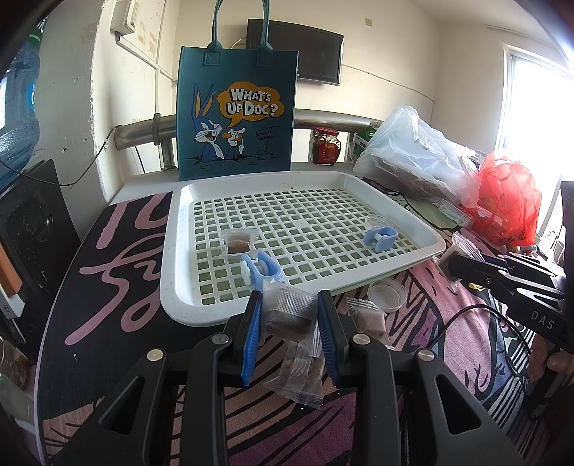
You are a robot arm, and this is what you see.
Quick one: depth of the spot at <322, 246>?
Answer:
It's 9.7 inches away.
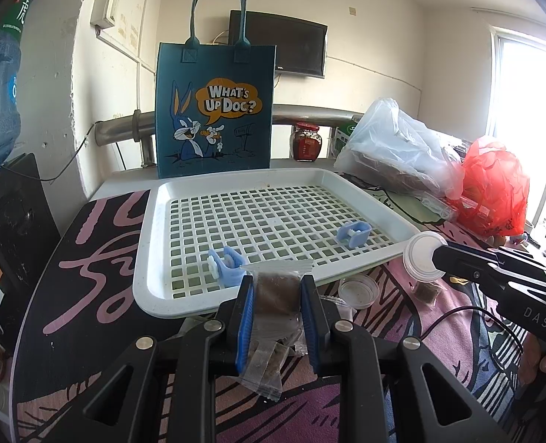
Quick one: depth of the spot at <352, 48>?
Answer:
It's 57.7 inches away.
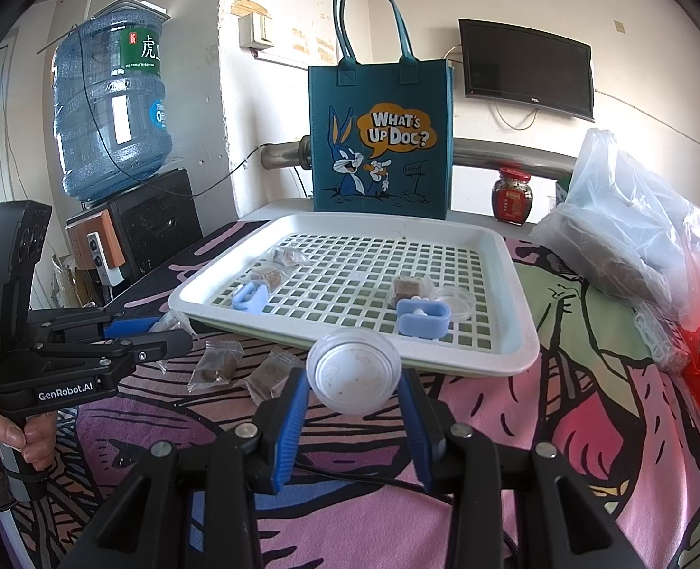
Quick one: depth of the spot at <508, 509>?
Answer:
It's 4.0 inches away.
